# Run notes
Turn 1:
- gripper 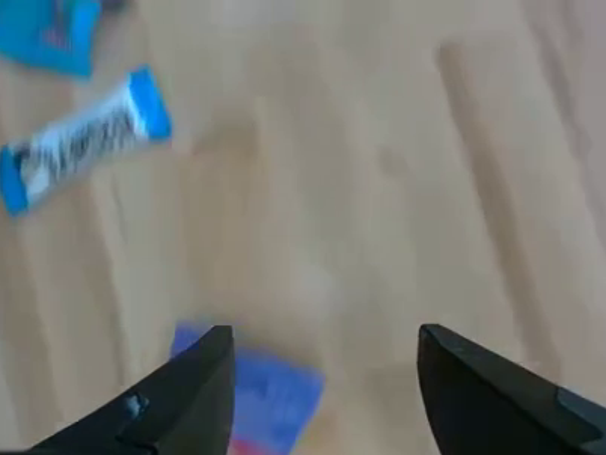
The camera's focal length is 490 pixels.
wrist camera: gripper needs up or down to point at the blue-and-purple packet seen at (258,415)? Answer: Down
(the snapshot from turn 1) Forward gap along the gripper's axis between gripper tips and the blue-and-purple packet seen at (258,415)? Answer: ~3.3 inches
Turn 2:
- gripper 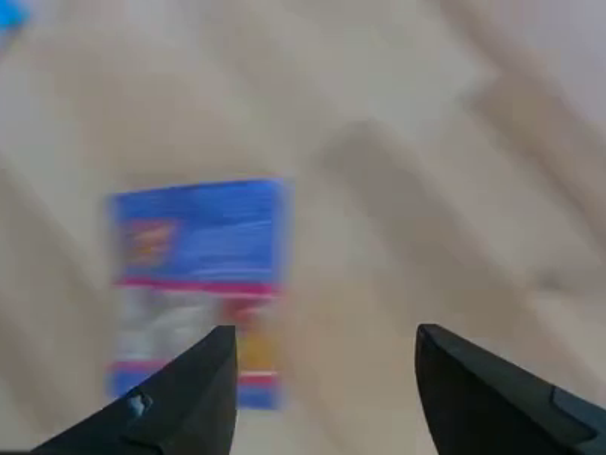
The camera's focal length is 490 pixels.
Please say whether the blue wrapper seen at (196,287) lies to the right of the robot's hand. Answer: Nope
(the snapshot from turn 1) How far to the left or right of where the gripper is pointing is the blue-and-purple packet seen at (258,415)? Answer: Left by 1.0 inches
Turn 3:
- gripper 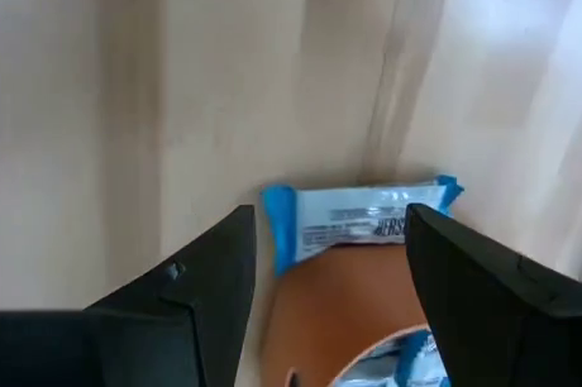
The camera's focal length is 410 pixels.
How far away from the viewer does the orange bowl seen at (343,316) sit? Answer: ~5.7 inches
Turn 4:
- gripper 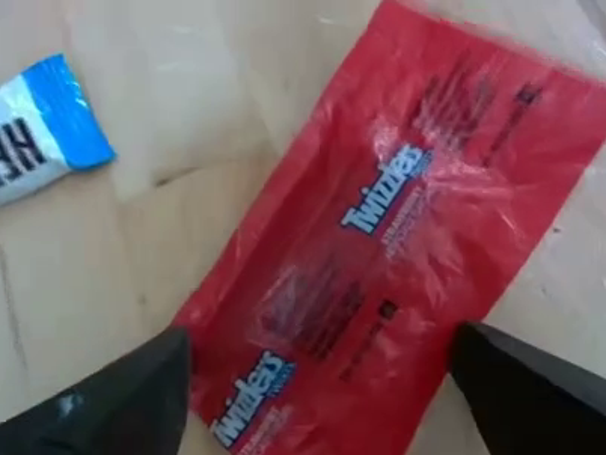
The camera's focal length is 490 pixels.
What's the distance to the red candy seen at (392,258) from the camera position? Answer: ~4.1 inches
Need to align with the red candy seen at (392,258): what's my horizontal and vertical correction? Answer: Right by 0.4 inches, up by 0.8 inches
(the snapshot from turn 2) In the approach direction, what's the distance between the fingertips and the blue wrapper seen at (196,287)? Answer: ~3.4 inches
